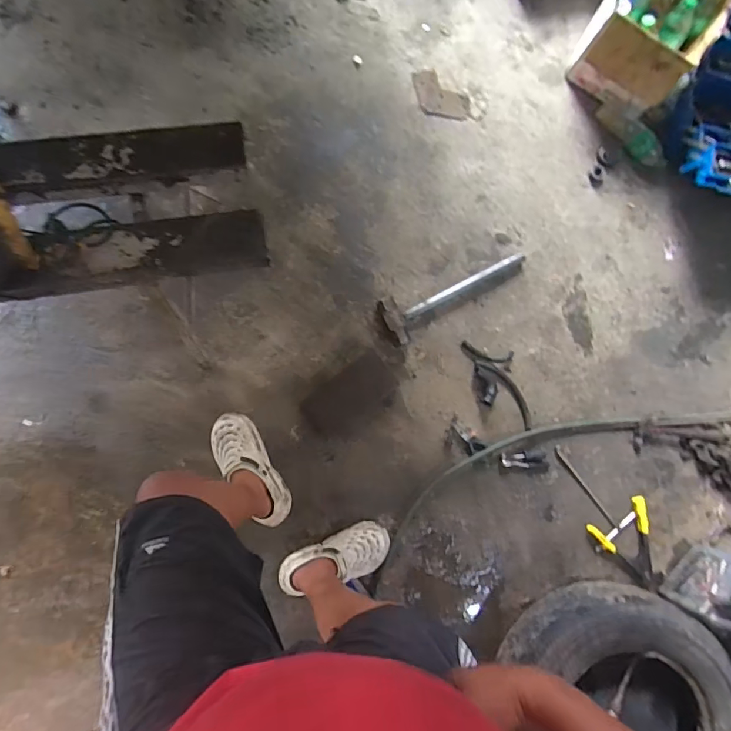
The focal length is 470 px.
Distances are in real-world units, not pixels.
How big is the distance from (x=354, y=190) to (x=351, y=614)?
3.667 ft

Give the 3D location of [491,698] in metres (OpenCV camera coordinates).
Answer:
(0.130, 0.344, 0.486)

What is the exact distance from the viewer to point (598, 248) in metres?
1.466

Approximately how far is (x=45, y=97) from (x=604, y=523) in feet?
6.708

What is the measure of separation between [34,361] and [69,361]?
9.1cm

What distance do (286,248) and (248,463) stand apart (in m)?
0.638

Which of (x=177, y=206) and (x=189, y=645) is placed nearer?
(x=189, y=645)

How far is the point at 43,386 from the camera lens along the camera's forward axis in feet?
4.169

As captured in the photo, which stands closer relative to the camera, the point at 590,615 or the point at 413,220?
the point at 590,615

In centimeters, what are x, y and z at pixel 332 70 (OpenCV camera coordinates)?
(-9.8, -88.9, 141.9)

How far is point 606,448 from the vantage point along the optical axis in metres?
1.408

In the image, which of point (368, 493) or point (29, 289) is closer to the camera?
point (29, 289)

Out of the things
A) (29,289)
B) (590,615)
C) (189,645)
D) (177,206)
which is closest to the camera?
(189,645)

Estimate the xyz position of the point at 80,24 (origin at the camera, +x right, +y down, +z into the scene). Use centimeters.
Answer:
(-82.0, -98.0, 135.4)

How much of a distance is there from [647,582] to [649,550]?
0.311 ft

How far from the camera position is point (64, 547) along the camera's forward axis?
4.063 ft

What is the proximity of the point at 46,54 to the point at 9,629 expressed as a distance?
5.104ft

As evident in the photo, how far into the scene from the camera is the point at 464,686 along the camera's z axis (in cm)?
51.1

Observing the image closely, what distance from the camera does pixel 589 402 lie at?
1.397m

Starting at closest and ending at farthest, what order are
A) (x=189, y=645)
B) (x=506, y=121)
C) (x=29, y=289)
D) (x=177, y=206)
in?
(x=189, y=645) → (x=29, y=289) → (x=177, y=206) → (x=506, y=121)

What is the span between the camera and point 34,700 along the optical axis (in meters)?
1.171

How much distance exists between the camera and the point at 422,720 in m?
0.305

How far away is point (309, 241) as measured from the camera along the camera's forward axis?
139.0 cm
